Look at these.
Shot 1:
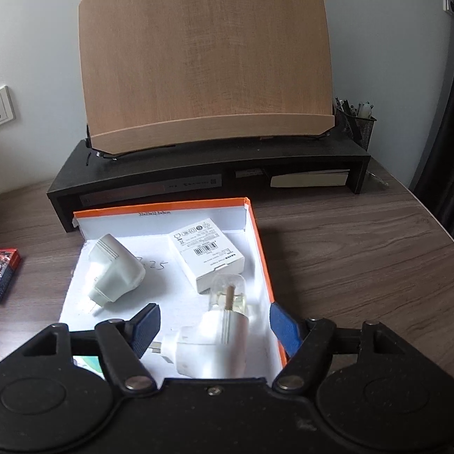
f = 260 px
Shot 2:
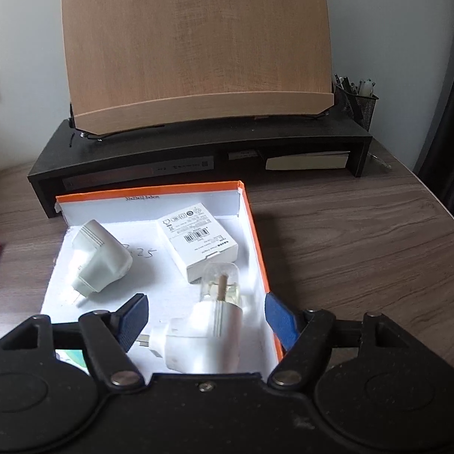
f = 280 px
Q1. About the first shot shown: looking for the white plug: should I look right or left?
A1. Left.

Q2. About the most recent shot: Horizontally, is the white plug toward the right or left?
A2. Left.

